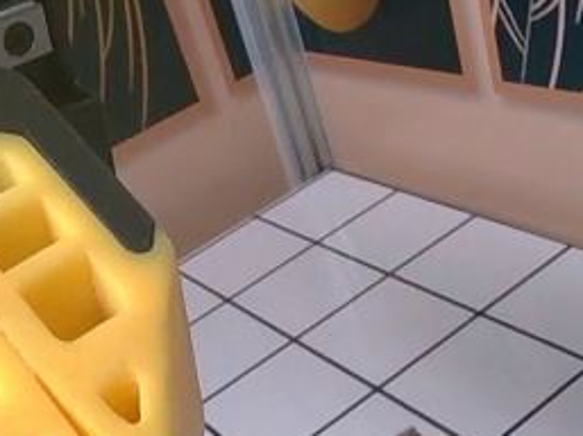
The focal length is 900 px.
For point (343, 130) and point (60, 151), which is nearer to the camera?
point (60, 151)

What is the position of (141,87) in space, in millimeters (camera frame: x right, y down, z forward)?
(-142, -122, 862)

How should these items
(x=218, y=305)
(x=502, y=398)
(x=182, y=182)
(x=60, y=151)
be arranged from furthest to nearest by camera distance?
1. (x=182, y=182)
2. (x=218, y=305)
3. (x=502, y=398)
4. (x=60, y=151)

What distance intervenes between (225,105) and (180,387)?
0.824 metres

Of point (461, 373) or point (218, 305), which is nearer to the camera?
point (461, 373)

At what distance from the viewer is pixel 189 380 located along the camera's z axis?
0.364 ft

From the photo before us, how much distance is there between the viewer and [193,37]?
88.3 centimetres

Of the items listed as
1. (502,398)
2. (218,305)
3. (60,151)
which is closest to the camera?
(60,151)

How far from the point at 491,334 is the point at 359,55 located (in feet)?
1.063

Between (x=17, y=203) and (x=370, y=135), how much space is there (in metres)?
0.784

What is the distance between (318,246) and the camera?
0.804 metres

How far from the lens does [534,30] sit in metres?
0.666

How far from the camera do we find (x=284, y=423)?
608 mm

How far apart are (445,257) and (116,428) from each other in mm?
652

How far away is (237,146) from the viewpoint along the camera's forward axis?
0.934 metres

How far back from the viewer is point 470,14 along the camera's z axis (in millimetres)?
709

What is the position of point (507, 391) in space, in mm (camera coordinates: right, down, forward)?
(138, 112, 576)

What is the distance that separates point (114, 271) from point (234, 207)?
0.835 meters

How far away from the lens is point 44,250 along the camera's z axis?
0.360 ft

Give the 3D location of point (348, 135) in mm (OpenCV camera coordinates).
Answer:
(56, -81, 919)

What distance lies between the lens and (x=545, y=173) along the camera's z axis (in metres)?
0.720

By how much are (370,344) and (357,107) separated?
301mm
